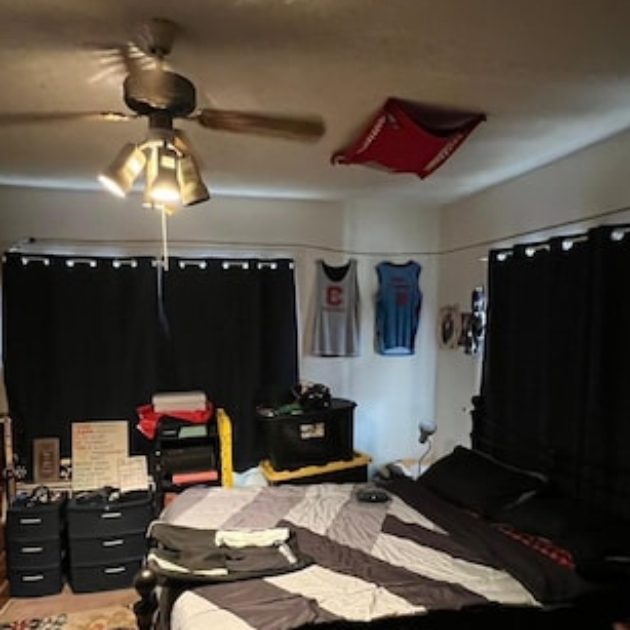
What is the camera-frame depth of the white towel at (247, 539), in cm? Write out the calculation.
Edges: (214, 540), (289, 536)
True size across the view ≈ 32.1 cm
Size in the image = √((289 - 214)² + (540 - 536)²) = 75 px
Focal length ≈ 540 px
Depth = focal length · true size / size in the image = 540 · 32.1 / 75 = 231.1 cm
